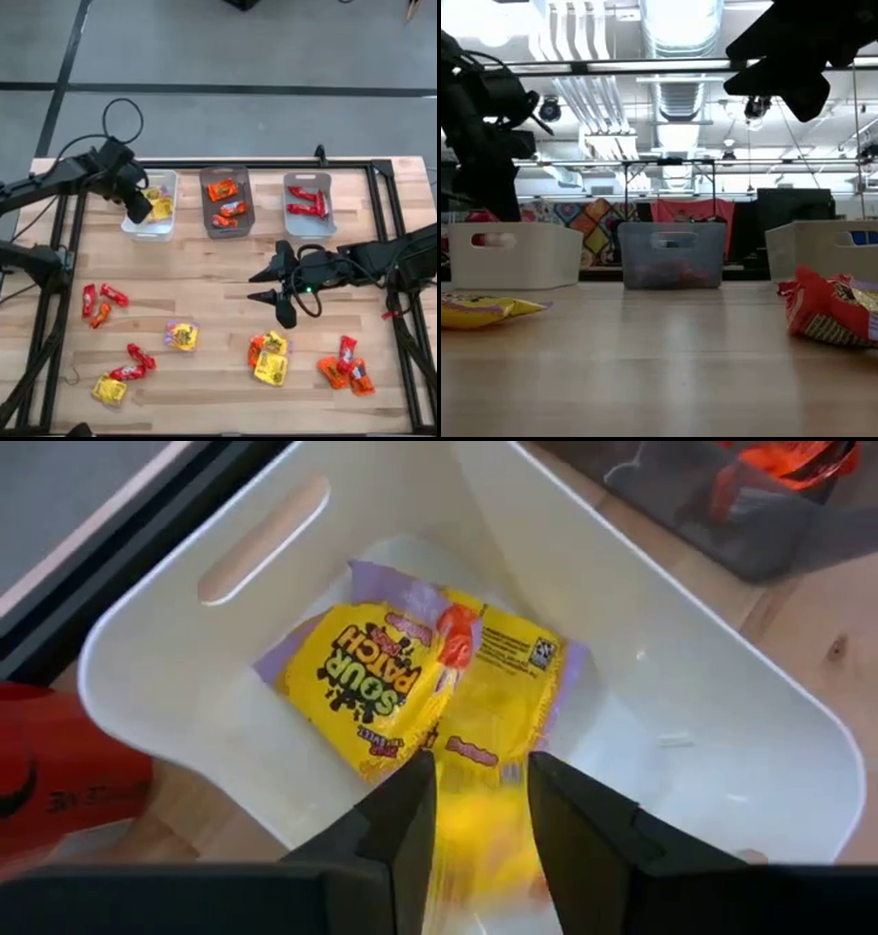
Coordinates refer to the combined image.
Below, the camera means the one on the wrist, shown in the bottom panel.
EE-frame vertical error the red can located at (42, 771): Down 0.6 cm
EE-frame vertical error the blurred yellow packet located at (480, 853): Down 6.1 cm
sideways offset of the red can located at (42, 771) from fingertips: Left 12.1 cm
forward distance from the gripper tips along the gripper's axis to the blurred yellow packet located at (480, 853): 4.3 cm
